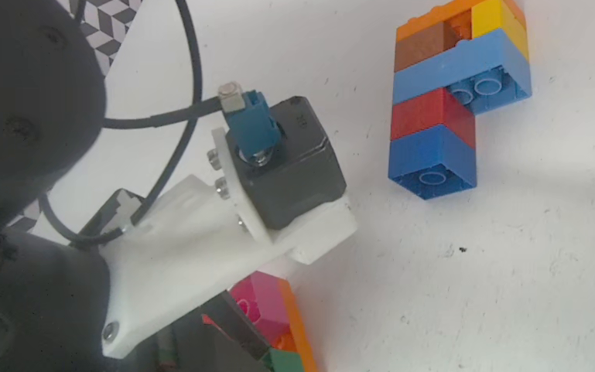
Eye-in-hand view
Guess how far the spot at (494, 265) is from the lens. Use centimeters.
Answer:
approx. 22 centimeters
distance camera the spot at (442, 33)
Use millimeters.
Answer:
approx. 240 millimeters
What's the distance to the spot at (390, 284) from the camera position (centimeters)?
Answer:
approx. 25 centimeters
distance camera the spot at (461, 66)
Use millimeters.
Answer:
approx. 224 millimeters
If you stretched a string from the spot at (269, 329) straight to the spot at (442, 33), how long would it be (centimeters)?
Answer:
approx. 16 centimeters
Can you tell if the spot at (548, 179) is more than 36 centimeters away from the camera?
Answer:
no
